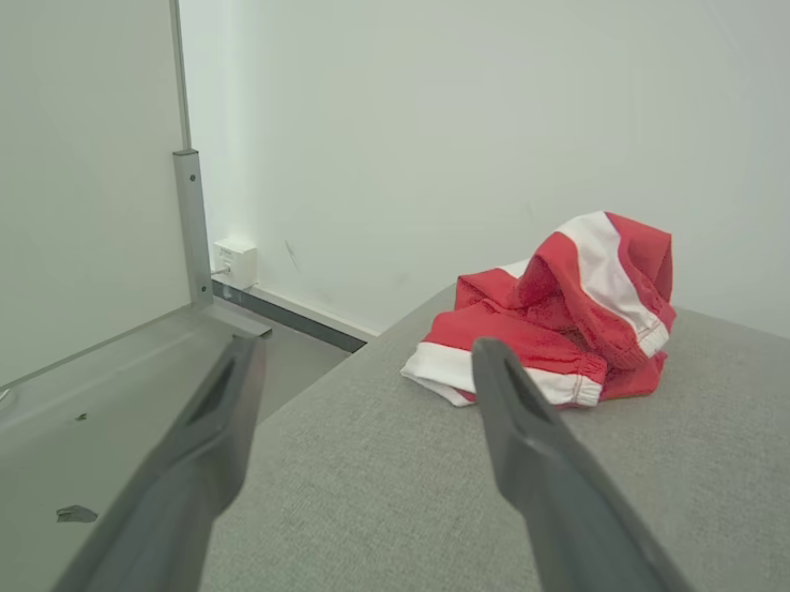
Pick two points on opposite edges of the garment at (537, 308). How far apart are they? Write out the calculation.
Physical size ~ 15.3 cm
Opposite edges: (454, 308), (674, 310)
Size in the image = sqrt((674 - 454)**2 + (310 - 308)**2) = 220 px
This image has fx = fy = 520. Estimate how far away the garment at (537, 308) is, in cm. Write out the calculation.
Distance = focal length * physical size / size in the image = 520 * 15.3 / 220 = 36.2 cm
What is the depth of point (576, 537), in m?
0.071
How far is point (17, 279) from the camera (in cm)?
77.8
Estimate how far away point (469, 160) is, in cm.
77.9
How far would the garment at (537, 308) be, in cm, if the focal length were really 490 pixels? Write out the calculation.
Distance = focal length * physical size / size in the image = 490 * 15.3 / 220 = 34.1 cm
